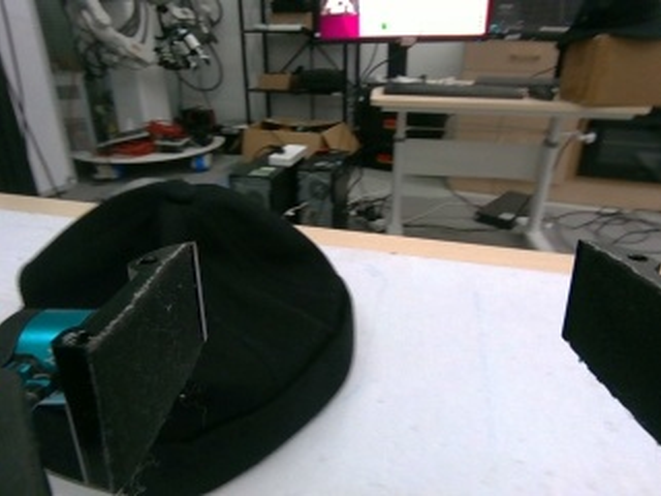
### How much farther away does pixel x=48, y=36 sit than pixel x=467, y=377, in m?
2.30 m.

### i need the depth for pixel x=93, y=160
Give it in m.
2.72 m.

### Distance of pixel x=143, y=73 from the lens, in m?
2.85 m.

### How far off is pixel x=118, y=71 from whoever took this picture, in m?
2.79 m.

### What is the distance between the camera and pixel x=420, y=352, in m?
0.28 m.

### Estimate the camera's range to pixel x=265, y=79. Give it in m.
3.10 m.

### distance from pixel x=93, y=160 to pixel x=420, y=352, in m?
2.92 m.

